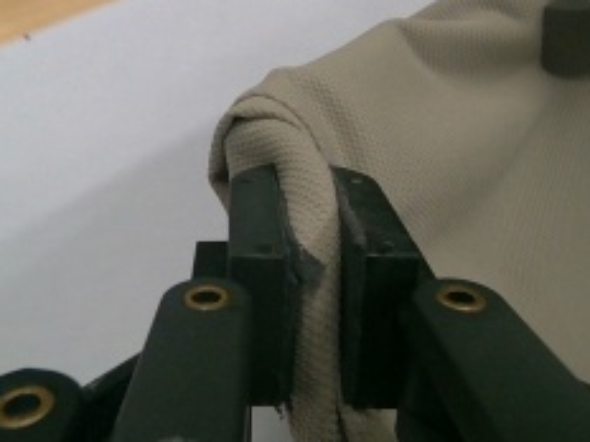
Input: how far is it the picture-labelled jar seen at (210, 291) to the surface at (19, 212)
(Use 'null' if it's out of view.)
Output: null
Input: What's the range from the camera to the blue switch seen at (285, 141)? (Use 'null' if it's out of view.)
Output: null
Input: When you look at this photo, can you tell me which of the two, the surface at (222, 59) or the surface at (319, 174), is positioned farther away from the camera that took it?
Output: The surface at (222, 59)
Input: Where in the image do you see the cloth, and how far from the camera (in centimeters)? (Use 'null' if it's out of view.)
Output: (314, 283), 9.4 cm
